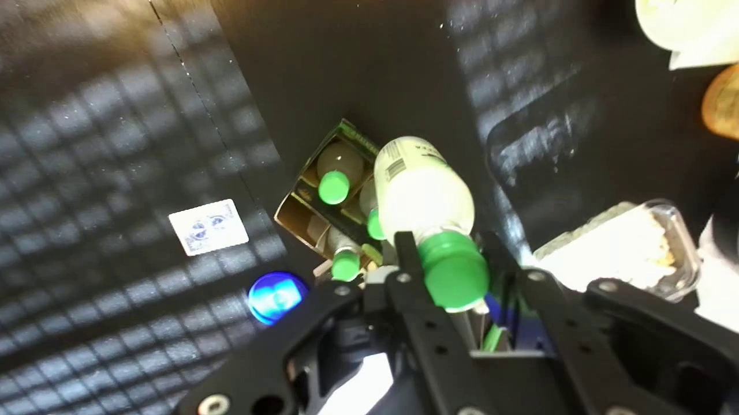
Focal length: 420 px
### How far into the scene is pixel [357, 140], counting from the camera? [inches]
17.3 in.

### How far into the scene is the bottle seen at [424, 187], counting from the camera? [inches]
7.9 in.

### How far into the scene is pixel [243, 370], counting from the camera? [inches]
3.5 in.

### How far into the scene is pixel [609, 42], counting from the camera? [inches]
18.8 in.

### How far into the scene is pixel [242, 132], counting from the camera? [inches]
20.7 in.

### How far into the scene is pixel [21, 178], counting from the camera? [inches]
21.8 in.

